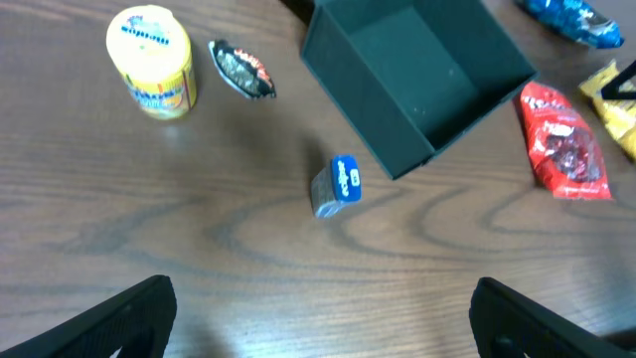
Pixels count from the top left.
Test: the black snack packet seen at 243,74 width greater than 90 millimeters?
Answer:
no
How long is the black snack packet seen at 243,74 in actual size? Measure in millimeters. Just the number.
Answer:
79
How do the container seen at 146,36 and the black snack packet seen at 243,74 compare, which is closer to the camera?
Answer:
container
